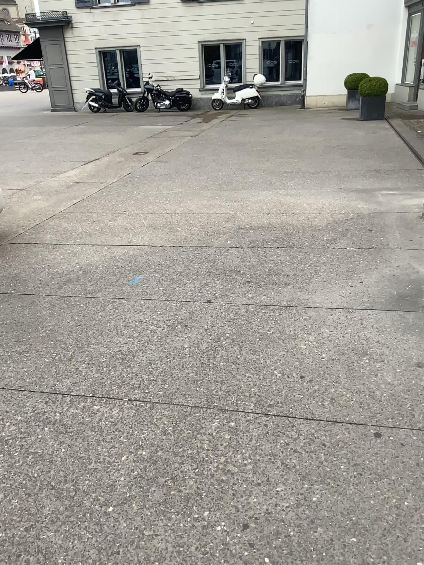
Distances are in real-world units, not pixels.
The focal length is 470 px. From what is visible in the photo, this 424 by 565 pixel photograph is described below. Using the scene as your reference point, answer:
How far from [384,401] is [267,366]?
64cm

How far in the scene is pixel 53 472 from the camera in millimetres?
2008

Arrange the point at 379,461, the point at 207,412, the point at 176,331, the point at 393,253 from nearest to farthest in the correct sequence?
1. the point at 379,461
2. the point at 207,412
3. the point at 176,331
4. the point at 393,253

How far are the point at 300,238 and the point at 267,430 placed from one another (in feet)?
8.48

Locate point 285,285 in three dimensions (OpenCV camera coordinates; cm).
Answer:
(56, 6, 355)

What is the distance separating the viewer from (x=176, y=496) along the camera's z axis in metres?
1.85

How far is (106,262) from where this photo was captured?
4.23m

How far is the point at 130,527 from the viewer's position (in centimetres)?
174

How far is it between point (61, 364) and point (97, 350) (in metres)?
0.22

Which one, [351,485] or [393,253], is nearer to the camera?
[351,485]

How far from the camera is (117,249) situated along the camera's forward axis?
4516mm

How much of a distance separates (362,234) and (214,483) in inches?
124

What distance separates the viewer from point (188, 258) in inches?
165

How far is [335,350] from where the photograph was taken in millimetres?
2695

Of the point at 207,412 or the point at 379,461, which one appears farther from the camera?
the point at 207,412

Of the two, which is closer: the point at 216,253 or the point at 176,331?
the point at 176,331

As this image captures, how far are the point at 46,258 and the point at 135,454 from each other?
2.84 meters

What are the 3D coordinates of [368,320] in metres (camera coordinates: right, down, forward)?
(1.00, 0.28, 2.98)

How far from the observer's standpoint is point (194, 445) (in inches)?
82.4

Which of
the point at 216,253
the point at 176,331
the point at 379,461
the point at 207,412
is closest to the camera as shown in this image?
the point at 379,461

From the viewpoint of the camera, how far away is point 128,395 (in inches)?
96.6

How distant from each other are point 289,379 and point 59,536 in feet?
4.26

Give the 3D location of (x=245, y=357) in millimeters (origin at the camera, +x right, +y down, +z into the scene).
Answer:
(196, 468, 2703)
